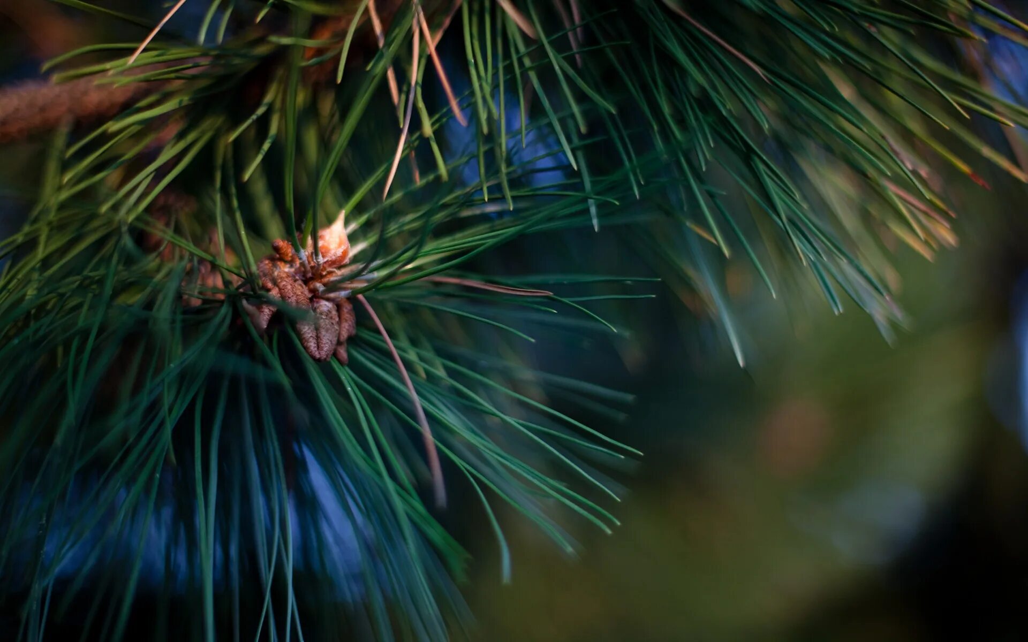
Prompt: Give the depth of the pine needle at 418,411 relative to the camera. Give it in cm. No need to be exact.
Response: 29 centimeters

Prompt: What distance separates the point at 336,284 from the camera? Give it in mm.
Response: 330 millimeters

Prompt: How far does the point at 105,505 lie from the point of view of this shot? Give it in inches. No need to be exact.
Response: 11 inches

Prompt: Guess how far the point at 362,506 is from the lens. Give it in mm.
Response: 328 millimeters

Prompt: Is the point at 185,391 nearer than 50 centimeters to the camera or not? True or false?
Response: true

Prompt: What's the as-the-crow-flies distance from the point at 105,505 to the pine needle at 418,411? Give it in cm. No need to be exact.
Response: 11 centimeters

